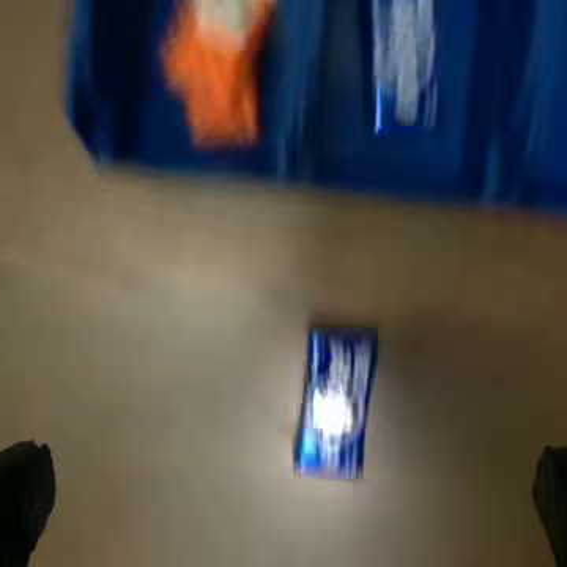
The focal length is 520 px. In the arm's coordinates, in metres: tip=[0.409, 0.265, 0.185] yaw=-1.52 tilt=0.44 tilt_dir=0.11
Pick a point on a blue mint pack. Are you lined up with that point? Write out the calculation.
Blue mint pack: pixel (342, 345)
Going straight down, the gripper lands at: (314, 324)
Offset right in the picture ≈ 0.015 m
Offset up in the picture ≈ -0.008 m
Picture right, in the arm's axes = (cos(yaw), sin(yaw)) = (cos(-1.52), sin(-1.52)) = (0.051, -0.999)
Picture up, in the arm's axes = (-sin(yaw), cos(yaw)) = (0.999, 0.051)
Move = offset right · picture right + offset up · picture up = 0.015 · (0.051, -0.999) + (-0.008) · (0.999, 0.051) = (-0.007, -0.015) m
Target = tip + move = (0.409, 0.265) + (-0.007, -0.015) = (0.402, 0.250) m
Length of the move = √((-0.007)² + (-0.015)²) = 0.017 m
Lined up (within 0.02 m)? 0.017 < 0.02, so yes
